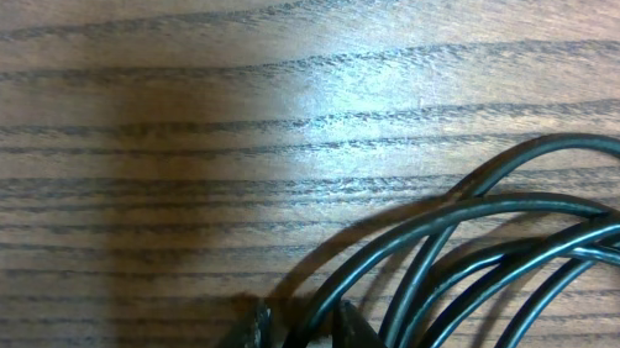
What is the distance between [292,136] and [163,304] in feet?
0.162

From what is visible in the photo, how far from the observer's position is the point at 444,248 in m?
0.102

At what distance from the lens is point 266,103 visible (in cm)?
9.2

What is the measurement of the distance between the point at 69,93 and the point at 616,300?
5.99 inches

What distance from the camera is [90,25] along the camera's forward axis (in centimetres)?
8.4

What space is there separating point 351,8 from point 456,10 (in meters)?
0.026

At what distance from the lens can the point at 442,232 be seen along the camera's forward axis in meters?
0.099

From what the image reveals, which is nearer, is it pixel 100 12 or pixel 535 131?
pixel 100 12

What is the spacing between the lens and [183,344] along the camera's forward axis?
0.311 ft

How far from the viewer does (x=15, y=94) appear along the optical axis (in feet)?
0.271

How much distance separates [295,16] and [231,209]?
0.046 m

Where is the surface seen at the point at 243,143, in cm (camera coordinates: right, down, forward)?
(-1.5, -0.7, 9.2)

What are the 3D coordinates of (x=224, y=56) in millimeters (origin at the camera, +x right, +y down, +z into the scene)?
(-19, -26, 89)

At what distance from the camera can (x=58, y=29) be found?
83mm

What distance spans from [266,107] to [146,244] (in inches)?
1.64

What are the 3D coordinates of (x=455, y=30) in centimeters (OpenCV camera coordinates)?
(3.5, -3.5, 9.7)

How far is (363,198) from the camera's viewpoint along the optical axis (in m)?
0.098

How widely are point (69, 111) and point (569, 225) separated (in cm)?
12.7

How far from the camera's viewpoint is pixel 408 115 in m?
0.098
